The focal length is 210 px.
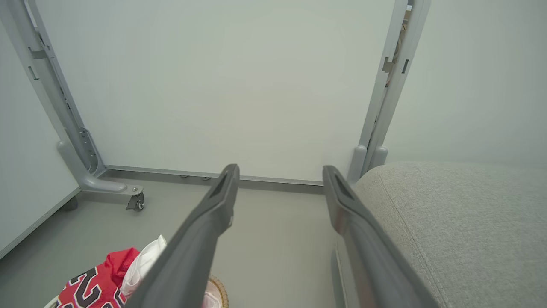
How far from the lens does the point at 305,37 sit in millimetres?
555

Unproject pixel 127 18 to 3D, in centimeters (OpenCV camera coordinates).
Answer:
(-41.2, -42.0, 56.1)

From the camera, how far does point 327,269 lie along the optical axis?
1.965 ft

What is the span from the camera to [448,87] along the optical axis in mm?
580

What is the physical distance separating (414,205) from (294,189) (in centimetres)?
58.7

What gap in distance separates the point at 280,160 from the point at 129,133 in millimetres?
572

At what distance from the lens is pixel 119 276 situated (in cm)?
40.1

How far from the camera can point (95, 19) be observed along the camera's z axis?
1.865 ft

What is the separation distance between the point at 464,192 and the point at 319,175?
489 mm

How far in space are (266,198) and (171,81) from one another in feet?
1.724

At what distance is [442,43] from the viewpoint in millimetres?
524

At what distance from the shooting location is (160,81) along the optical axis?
65.3 cm

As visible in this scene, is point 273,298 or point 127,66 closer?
point 273,298

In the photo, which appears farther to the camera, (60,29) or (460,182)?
(60,29)

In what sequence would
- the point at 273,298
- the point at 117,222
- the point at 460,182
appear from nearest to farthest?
the point at 460,182 → the point at 273,298 → the point at 117,222

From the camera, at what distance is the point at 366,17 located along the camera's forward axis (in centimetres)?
51.8

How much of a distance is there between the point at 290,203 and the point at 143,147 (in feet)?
1.989

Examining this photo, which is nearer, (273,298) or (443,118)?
(273,298)

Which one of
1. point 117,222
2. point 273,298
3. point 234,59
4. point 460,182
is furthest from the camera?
point 117,222

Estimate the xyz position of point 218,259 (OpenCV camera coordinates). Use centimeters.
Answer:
(-16.7, 26.8, 61.8)

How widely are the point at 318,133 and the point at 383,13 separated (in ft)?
1.165

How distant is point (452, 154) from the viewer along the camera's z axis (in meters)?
0.693

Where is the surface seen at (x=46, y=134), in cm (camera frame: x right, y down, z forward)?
(-70.9, -10.5, 61.1)
